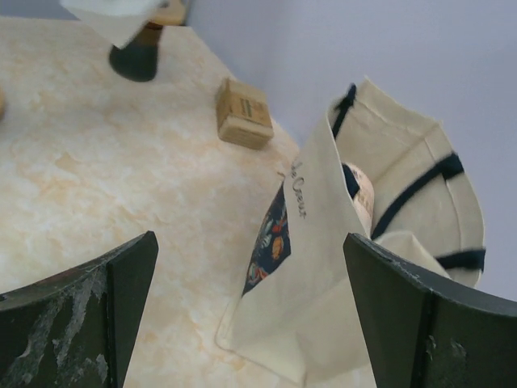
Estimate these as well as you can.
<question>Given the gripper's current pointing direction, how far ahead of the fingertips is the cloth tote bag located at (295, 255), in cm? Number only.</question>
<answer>8.0</answer>
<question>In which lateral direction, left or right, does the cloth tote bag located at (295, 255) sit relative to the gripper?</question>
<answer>right</answer>
